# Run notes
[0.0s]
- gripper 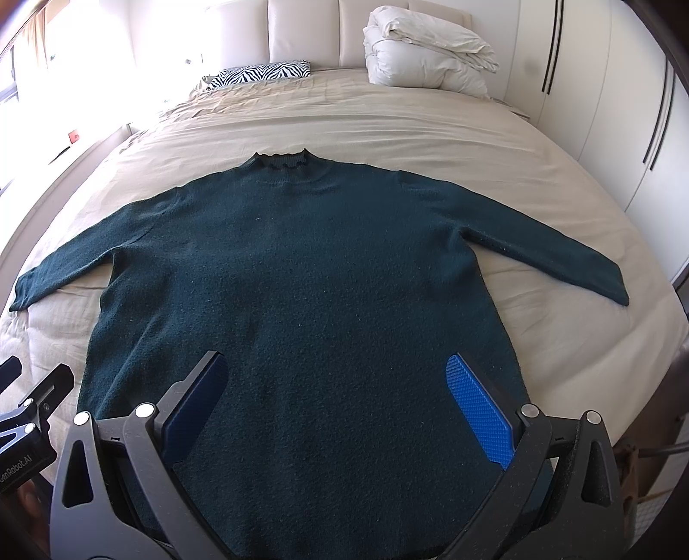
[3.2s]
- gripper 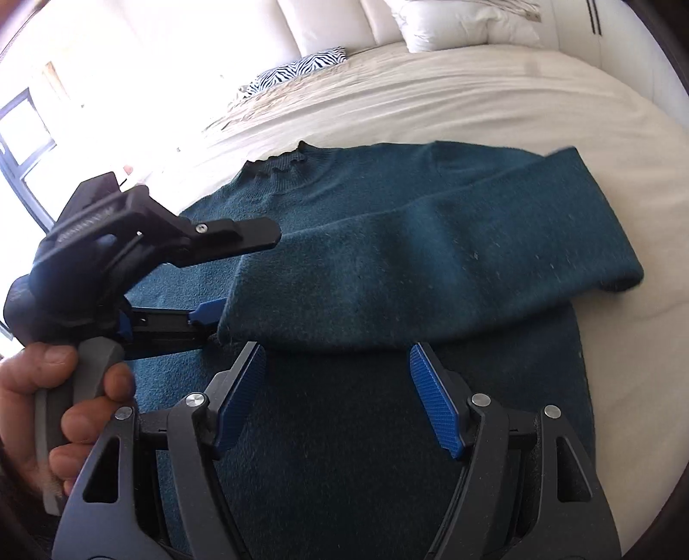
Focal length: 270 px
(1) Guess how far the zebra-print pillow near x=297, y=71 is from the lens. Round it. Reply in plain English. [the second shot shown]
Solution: Roughly 42 inches from the viewpoint.
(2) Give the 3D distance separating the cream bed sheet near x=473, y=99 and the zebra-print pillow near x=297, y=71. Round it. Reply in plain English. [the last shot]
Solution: roughly 47 inches
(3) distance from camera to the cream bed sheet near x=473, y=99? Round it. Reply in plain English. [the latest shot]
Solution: 12 inches, roughly.
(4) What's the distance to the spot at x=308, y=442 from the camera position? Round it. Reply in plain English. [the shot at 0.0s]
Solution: 5 inches.
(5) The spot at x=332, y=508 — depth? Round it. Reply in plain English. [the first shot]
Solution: 4 inches, roughly.
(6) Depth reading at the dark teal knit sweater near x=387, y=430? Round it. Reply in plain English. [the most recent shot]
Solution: Approximately 5 inches.
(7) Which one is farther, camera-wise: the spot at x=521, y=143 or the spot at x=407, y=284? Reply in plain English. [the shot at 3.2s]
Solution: The more distant is the spot at x=521, y=143.
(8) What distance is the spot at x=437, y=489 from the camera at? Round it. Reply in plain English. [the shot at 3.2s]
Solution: Maybe 4 inches.
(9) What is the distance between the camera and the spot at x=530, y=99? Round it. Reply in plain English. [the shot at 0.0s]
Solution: Its depth is about 50 inches.
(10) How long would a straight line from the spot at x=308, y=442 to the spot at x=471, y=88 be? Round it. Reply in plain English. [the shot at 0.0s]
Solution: About 38 inches apart.
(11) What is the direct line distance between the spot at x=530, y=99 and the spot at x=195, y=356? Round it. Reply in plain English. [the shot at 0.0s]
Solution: My estimate is 93 inches.
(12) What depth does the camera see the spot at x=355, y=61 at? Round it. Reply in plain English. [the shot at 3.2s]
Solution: 34 inches.
